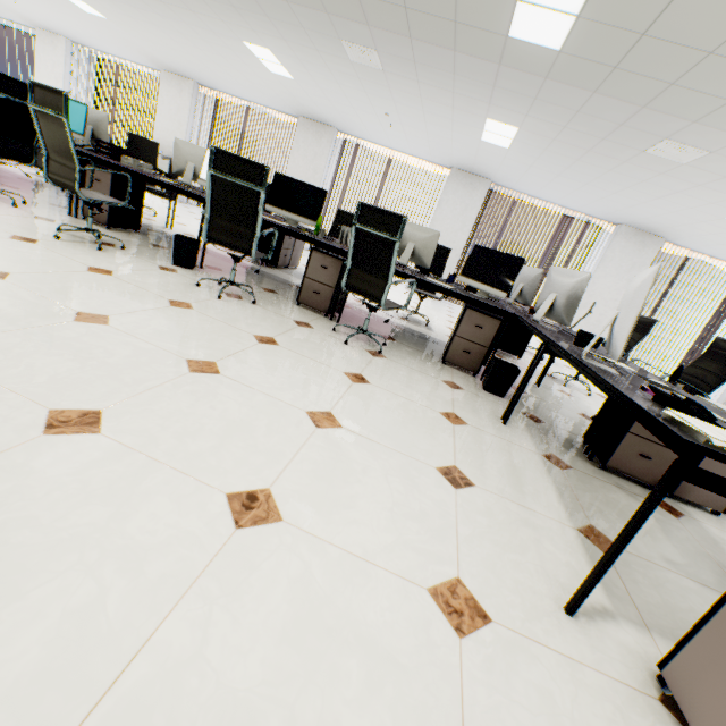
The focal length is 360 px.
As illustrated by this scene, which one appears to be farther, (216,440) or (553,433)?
(553,433)

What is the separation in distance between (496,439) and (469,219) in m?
7.63

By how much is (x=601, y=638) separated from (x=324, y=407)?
4.93 ft

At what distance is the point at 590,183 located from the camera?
6.30 m

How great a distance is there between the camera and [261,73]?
22.5ft

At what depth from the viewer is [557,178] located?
6684 millimetres

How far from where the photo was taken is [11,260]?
2.52 meters

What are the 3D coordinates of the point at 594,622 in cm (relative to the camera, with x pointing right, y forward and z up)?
(83, 130, -93)

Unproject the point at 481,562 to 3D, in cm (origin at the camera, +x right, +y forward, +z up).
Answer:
(45, 138, -76)

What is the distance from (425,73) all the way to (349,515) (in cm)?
537

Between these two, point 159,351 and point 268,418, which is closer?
point 268,418

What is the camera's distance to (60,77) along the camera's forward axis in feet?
33.3

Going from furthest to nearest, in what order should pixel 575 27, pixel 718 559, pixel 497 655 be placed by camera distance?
1. pixel 575 27
2. pixel 718 559
3. pixel 497 655

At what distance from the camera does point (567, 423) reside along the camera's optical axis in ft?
11.1

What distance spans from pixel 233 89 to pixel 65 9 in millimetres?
3277

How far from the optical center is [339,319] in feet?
12.8

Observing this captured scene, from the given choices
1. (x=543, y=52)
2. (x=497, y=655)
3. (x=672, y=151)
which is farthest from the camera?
(x=672, y=151)

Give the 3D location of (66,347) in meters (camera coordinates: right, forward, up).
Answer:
(-1.44, 1.77, 0.07)

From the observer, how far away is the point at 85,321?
6.79 feet

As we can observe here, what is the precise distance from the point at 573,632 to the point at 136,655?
1.31m

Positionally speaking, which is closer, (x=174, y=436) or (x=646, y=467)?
(x=174, y=436)

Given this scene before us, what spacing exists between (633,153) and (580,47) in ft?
7.34

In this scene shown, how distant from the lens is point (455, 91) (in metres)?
4.77
